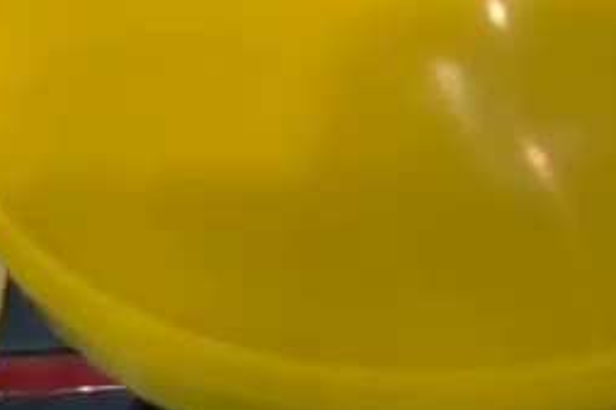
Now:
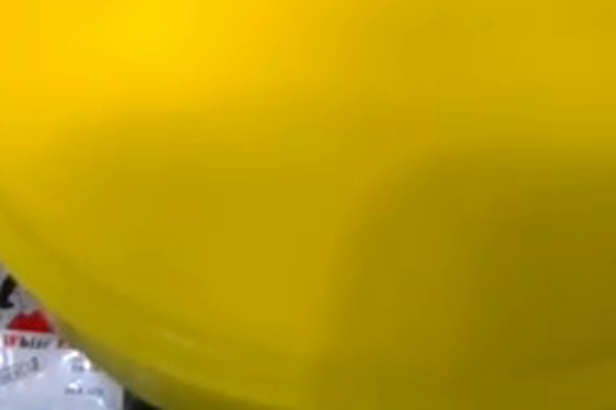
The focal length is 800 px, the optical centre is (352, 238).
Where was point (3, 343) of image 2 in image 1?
out of view
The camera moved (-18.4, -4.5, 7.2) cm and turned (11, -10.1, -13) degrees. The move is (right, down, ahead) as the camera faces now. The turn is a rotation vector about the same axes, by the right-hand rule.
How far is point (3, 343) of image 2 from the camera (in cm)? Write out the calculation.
Same point in image 1: out of view, so can't triangulate
Estimated depth: about 66.7 cm
